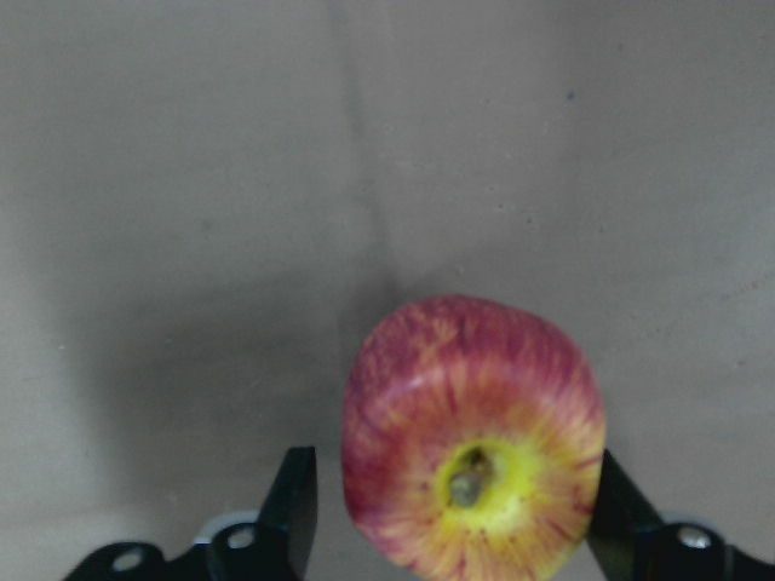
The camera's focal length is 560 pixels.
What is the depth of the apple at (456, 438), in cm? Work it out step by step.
True span: about 5.5 cm
Edge pixels: (343, 438), (603, 438)
Apparent span = 603 - 343 = 260 px
Distance = focal length * true span / apparent span = 560 * 5.5 / 260 = 11.8 cm
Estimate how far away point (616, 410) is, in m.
0.178
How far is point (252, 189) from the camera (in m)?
0.162
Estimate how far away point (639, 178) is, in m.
0.165
